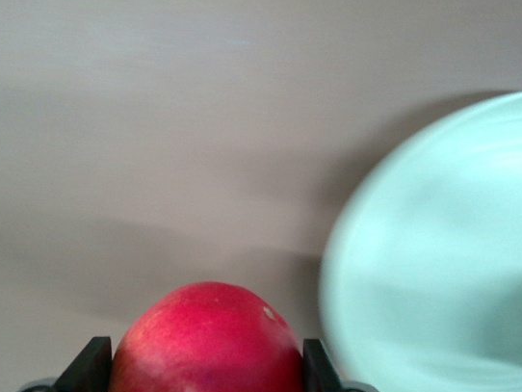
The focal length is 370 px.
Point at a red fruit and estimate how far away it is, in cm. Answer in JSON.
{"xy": [207, 363], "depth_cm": 12.8}
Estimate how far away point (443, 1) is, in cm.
20.0
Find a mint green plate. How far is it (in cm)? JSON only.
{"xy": [430, 280], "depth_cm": 23.7}
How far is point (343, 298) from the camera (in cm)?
23.6
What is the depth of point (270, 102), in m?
0.226
